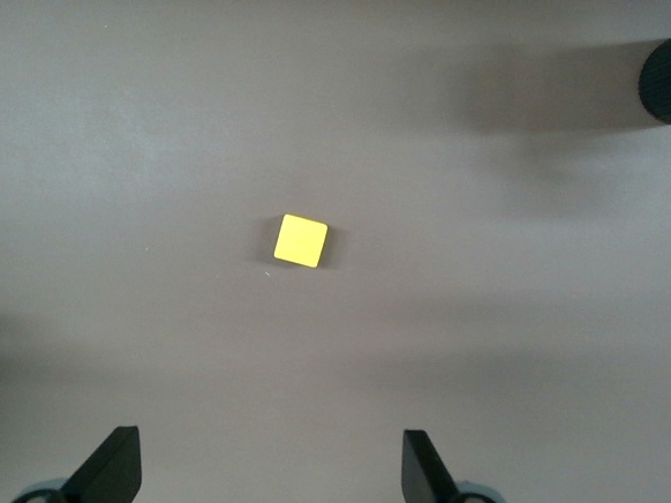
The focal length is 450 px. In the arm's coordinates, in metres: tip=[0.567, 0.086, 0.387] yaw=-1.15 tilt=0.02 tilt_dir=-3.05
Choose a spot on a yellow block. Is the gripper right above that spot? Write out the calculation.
Yellow block: at (300, 241)
Where the gripper would land: (295, 284)
Offset right in the image ≈ 0.007 m
Offset up in the image ≈ 0.055 m
Image right, in the arm's axes = (cos(yaw), sin(yaw)) = (cos(-1.15), sin(-1.15)) = (0.408, -0.913)
Image up, in the arm's axes = (-sin(yaw), cos(yaw)) = (0.913, 0.408)
Move = offset right × image right + offset up × image up = 0.007 × (0.408, -0.913) + 0.055 × (0.913, 0.408) = (0.053, 0.016) m
Target = tip + move = (0.567, 0.086) + (0.053, 0.016) = (0.620, 0.102) m
Distance to move = √(0.053² + 0.016²) = 0.055 m
Lined up (within 0.02 m)? 0.055 ≥ 0.02, so no
